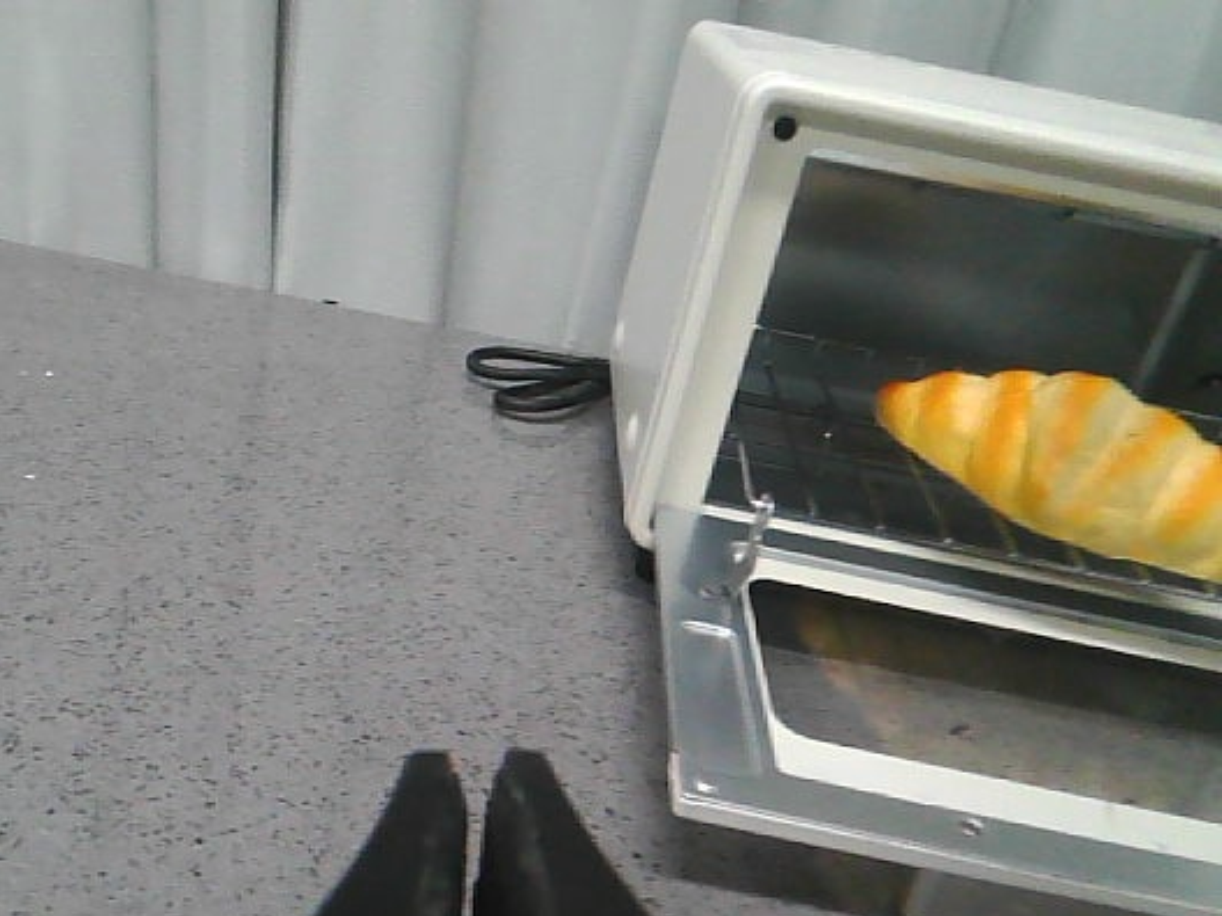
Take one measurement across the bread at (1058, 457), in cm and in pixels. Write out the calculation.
Real size ≈ 5.9 cm
Edge pixels: (1035, 529), (1087, 373)
Size in the image = sqrt((1087 - 1035)^2 + (529 - 373)^2) = 164 px
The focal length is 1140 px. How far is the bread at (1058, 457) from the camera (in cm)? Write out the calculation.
Distance from the camera = focal length * real size / size in the image = 1140 * 5.9 / 164 = 41.0 cm
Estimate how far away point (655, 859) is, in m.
0.337
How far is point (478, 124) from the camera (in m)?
0.649
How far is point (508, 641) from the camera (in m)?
0.420
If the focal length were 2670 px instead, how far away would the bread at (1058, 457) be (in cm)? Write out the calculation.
Distance from the camera = focal length * real size / size in the image = 2670 * 5.9 / 164 = 96.1 cm
